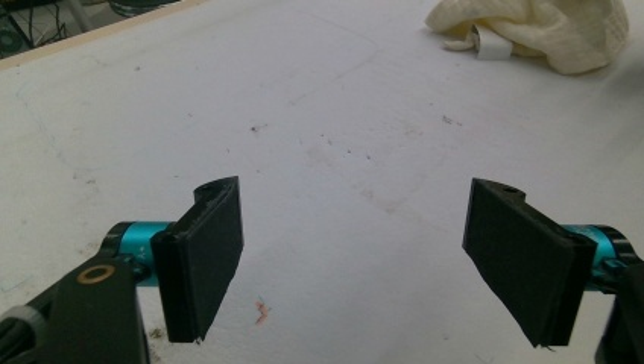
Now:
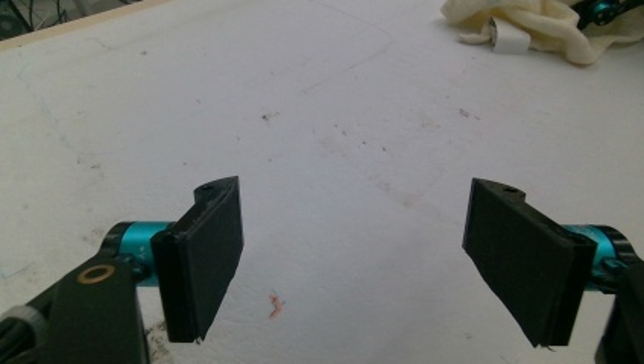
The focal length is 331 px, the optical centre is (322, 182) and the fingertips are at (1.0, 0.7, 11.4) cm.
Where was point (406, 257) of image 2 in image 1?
[388, 262]
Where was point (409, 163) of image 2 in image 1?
[392, 170]
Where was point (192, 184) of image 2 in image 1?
[184, 195]
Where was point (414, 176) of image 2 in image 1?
[397, 183]
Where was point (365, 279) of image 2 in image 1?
[348, 285]
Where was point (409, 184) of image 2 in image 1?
[392, 191]
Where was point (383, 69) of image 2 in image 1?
[369, 78]
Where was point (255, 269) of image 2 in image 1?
[243, 277]
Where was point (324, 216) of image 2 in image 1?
[309, 224]
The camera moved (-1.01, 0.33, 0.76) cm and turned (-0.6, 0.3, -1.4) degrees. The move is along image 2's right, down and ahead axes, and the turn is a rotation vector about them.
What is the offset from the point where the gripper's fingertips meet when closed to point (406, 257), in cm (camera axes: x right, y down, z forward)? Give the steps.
Same point in image 1: (388, 262)
Lens distortion: small
Corrected for the turn = (388, 262) rotated by (0.6, -0.3, 1.4) degrees = (384, 260)
Disparity in x = 384 - 406 = -22 px
Pixels from centre = 384 - 322 = 62 px
Depth = (focal length * move right - pixels from centre * move ahead) / disparity = (331 * (-1.01) - 62 * 0.76) / (-22) = (-334.31 - 47.12) / (-22) = -381.43 / (-22) = 17.3 cm
Right of the camera = (x - centre x) * depth / focal length = (406 - 322) * 17.3 / 331 = 4.4 cm
Down from the camera = (y - centre y) * depth / focal length = (257 - 182) * 17.3 / 331 = 3.9 cm
Offset = (right, down, depth) - fingertips = (4.4, 3.9, 17.3) - (1.0, 0.7, 11.4) = (3.4, 3.2, 5.9) cm
Between the fingers? no
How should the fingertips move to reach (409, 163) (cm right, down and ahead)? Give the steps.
Same point in image 1: (392, 170)
Lens distortion: small
Corrected for the turn = (392, 170) rotated by (0.6, -0.3, 1.4) degrees = (391, 168)
Disparity in x = 391 - 409 = -18 px
Pixels from centre = 391 - 322 = 69 px
Depth = (focal length * move right - pixels from centre * move ahead) / disparity = (331 * (-1.01) - 69 * 0.76) / (-18) = (-334.31 - 52.44) / (-18) = -386.75 / (-18) = 21.5 cm
Right of the camera = (x - centre x) * depth / focal length = (409 - 322) * 21.5 / 331 = 5.7 cm
Down from the camera = (y - centre y) * depth / focal length = (163 - 182) * 21.5 / 331 = -1.2 cm
Offset = (right, down, depth) - fingertips = (5.7, -1.2, 21.5) - (1.0, 0.7, 11.4) = (4.7, -1.9, 10.1) cm
Between the fingers? no
